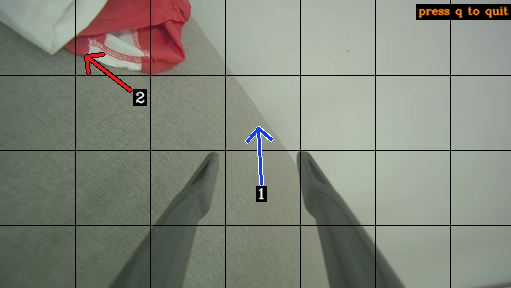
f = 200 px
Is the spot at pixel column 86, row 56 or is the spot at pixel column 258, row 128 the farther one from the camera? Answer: The spot at pixel column 258, row 128
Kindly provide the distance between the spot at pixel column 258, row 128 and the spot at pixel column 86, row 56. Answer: 279 millimetres
